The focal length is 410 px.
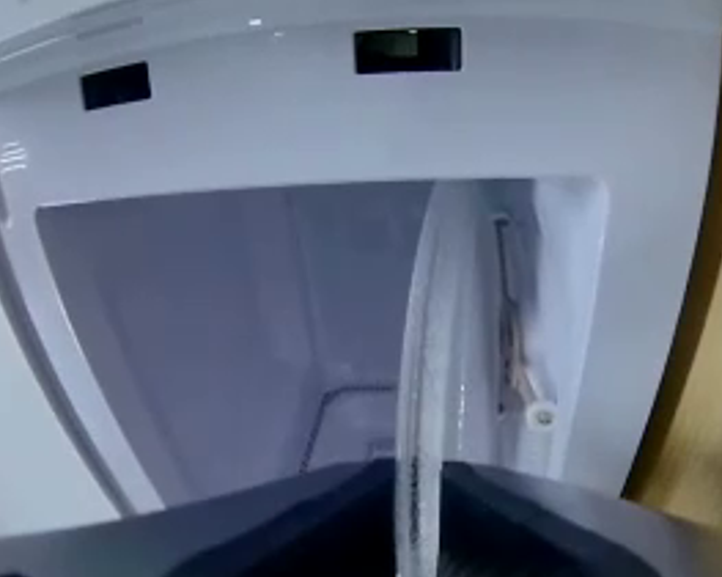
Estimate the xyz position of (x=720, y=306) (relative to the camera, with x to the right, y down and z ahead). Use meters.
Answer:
(0.111, 0.007, 0.101)

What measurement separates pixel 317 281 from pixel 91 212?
10.75 inches

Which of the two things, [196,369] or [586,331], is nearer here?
[586,331]

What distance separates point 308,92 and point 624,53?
74 millimetres

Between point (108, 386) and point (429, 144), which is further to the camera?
point (108, 386)

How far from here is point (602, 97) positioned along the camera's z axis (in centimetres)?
8.0

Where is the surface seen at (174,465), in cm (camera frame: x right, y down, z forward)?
(-9.4, 8.8, 19.5)

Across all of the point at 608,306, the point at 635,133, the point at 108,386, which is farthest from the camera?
the point at 108,386

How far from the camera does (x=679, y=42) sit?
0.07 m

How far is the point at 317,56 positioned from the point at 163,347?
16.0 centimetres

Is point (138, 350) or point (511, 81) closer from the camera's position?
point (511, 81)

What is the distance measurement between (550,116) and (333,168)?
53 millimetres

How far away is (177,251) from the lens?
0.21 meters

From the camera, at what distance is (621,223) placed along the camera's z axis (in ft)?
0.30

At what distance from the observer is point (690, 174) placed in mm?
83

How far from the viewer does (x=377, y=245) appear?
389mm

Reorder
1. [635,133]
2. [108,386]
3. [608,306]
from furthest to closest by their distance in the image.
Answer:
[108,386], [608,306], [635,133]

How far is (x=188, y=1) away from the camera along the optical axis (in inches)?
2.68

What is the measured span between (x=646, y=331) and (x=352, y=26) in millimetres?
115

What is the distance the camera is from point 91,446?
0.557 ft

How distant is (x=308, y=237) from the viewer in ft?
1.27

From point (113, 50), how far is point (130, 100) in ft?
0.04

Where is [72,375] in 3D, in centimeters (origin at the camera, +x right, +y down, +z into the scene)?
(-11.4, 3.5, 15.0)
